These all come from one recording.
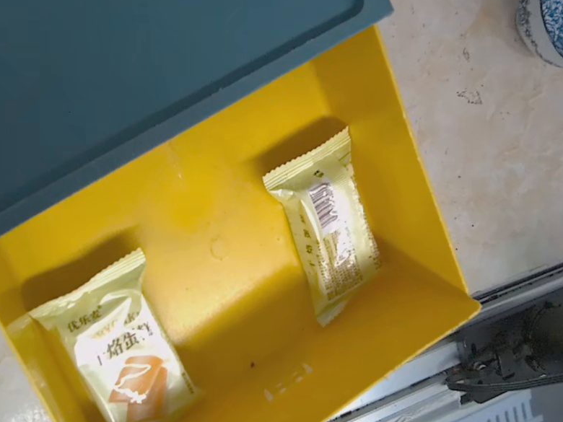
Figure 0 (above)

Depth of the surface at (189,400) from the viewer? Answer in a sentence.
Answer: The depth is 241 mm.
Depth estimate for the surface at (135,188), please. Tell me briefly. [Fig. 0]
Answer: Roughly 232 mm from the viewpoint.
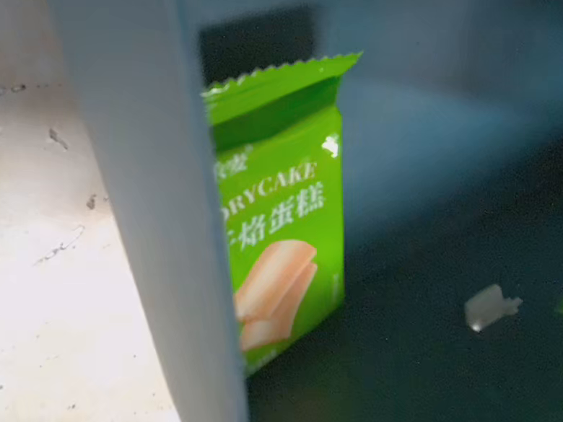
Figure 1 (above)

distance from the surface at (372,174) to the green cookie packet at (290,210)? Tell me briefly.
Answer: Close to 51 mm.
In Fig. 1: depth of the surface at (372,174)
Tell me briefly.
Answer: 149 mm or so.
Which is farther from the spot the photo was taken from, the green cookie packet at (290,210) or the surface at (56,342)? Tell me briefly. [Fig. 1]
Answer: Looks like the surface at (56,342).
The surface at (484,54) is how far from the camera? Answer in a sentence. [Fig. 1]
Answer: I'd estimate 156 mm.
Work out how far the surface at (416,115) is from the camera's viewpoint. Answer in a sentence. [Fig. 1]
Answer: The depth is 149 mm.
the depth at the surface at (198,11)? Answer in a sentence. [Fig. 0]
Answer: Its depth is about 172 mm.
